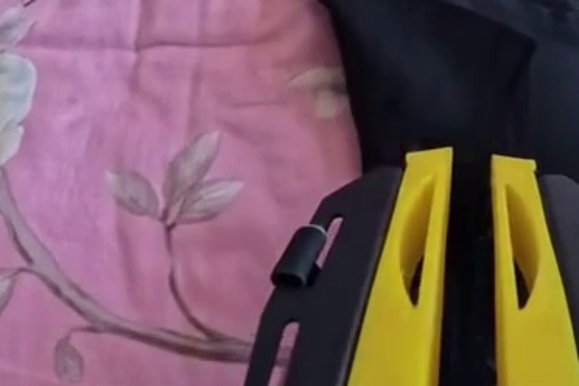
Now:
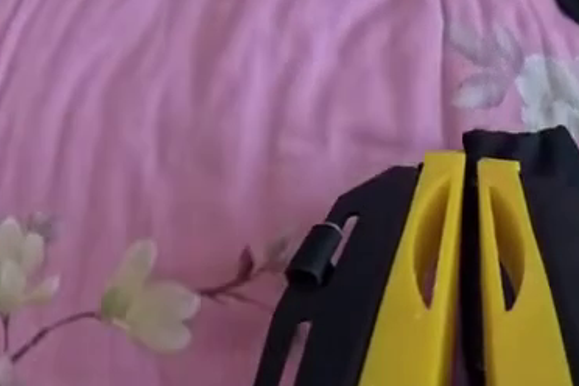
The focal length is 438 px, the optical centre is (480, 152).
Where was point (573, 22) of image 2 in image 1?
out of view
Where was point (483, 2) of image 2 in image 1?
out of view
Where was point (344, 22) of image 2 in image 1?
out of view
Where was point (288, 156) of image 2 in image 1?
out of view
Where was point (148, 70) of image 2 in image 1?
out of view
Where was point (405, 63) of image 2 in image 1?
out of view
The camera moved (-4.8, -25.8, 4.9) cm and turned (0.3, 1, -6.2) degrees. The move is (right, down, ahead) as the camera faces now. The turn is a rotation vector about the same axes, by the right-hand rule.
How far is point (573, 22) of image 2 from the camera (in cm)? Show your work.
Match in image 1: out of view, so can't triangulate
Depth ≈ 48.4 cm
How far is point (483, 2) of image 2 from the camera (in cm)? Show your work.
Match in image 1: out of view, so can't triangulate
Depth ≈ 42.4 cm
